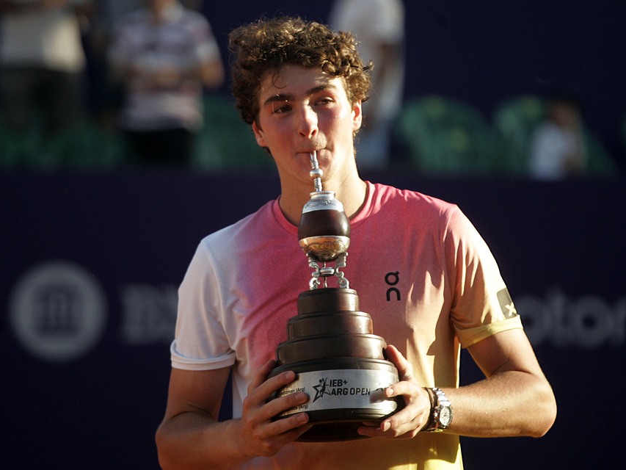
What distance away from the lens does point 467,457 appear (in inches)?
383

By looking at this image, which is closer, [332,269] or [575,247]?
[332,269]

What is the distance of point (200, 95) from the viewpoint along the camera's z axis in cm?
1339

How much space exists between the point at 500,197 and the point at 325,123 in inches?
210

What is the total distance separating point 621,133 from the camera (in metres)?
14.4

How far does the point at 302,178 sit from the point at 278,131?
0.51 feet

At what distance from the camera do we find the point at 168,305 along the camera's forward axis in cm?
955

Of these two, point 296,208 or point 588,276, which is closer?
point 296,208

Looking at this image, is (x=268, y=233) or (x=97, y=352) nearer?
(x=268, y=233)

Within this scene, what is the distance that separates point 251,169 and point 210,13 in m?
3.62

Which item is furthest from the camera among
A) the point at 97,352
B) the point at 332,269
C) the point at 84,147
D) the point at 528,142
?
the point at 528,142

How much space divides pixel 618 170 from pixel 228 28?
11.2 feet

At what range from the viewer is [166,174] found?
9.87 metres

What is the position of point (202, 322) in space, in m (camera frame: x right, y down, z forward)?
(-0.34, 0.27, 5.24)

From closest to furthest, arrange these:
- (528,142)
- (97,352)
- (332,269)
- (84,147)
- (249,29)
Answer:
(332,269) < (249,29) < (97,352) < (84,147) < (528,142)

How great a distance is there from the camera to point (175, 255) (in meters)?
9.74

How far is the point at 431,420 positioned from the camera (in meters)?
4.29

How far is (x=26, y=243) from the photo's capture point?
951cm

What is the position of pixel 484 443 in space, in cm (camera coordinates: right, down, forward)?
(97, 118, 970)

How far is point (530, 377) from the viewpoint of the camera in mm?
4777

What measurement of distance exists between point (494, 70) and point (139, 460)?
6.44m

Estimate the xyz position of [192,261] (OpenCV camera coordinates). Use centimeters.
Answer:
(-38, 9, 546)

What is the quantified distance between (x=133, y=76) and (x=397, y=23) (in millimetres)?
2357
